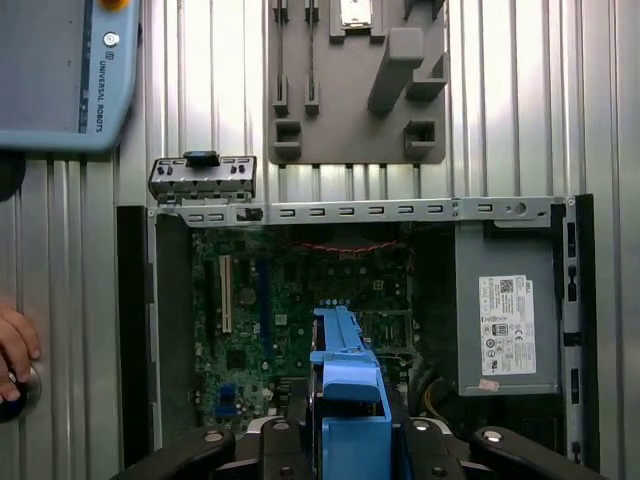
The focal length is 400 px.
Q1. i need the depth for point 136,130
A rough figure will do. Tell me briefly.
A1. From the viewpoint of this photo, point 136,130 is 0.47 m away.

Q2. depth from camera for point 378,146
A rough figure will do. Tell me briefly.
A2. Looking through the camera, point 378,146 is about 0.46 m away.

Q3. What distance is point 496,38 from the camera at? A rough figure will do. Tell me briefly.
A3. The depth of point 496,38 is 0.47 m.

